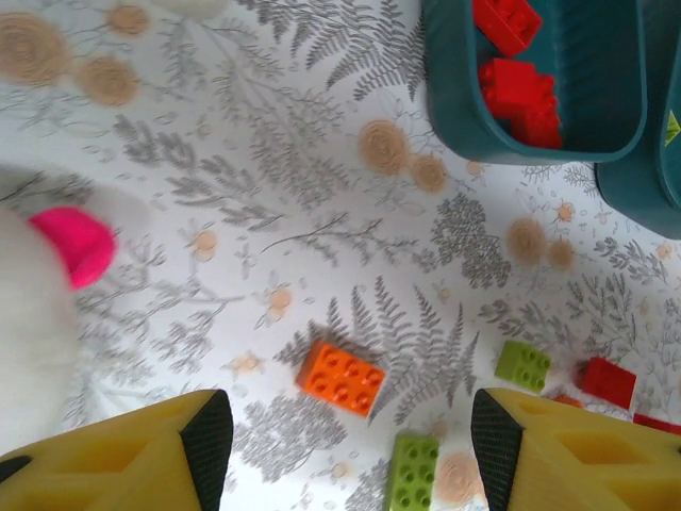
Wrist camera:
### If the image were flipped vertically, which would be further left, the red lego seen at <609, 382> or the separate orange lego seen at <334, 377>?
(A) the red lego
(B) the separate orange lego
(B) the separate orange lego

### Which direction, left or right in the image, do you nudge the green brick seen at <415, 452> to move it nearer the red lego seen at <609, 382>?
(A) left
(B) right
(B) right

